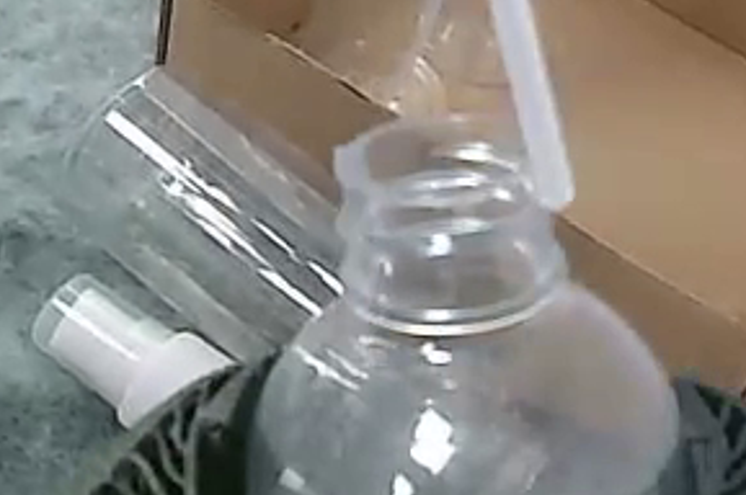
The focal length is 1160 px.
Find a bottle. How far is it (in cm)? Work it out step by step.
Pixel: (465, 480)
Edge pixels: (251, 448), (675, 448)
Apparent span = 675 - 251 = 424 px
Actual span: about 4.2 cm
Distance from the camera = focal length * actual span / apparent span = 1160 * 4.2 / 424 = 11.5 cm
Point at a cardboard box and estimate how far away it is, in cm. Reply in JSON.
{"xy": [736, 101], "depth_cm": 33.9}
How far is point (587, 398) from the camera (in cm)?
11.3
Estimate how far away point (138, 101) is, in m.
0.266
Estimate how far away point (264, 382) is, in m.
0.123
